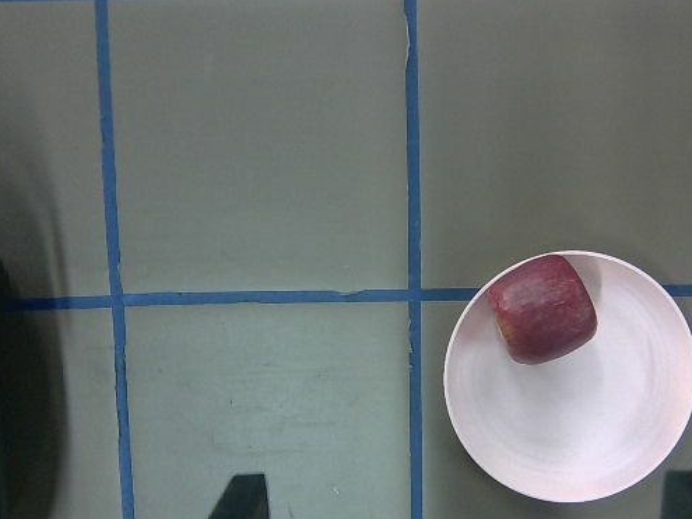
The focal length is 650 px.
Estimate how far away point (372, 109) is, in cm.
51.2
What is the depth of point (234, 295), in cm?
52.5
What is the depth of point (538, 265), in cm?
46.7
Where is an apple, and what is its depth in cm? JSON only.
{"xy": [545, 308], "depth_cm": 45.1}
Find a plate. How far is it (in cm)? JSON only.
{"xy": [575, 431], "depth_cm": 53.3}
